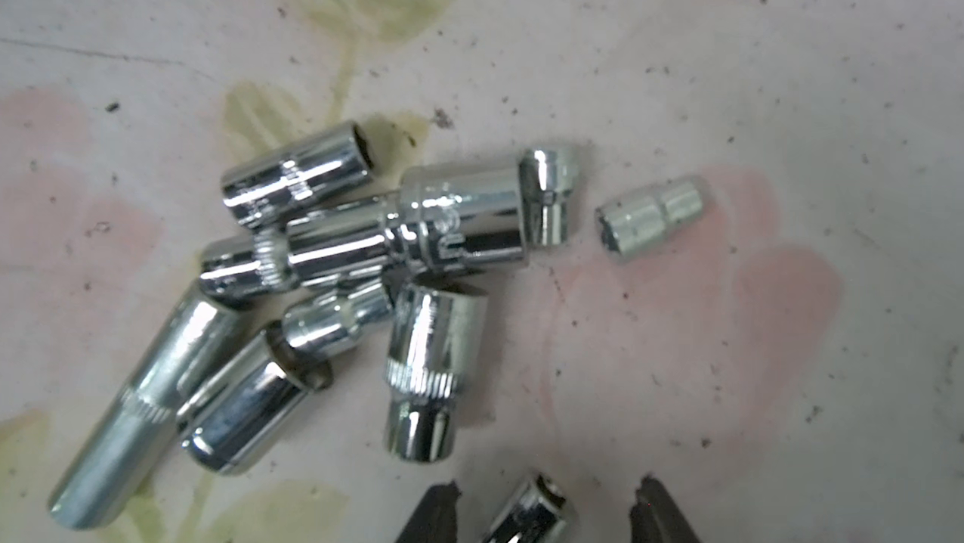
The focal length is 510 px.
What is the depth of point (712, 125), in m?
0.107
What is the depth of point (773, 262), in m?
0.106
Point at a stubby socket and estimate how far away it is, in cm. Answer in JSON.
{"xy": [437, 329], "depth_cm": 8.9}
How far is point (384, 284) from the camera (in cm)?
9.6
